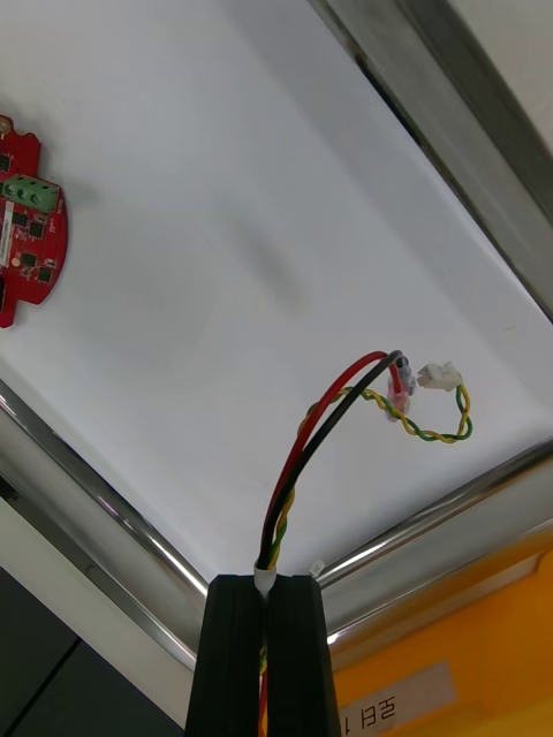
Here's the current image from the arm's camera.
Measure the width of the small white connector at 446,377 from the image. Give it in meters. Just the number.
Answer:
0.010
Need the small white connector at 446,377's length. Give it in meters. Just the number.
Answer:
0.018
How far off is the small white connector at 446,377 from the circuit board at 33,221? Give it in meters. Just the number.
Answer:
0.189
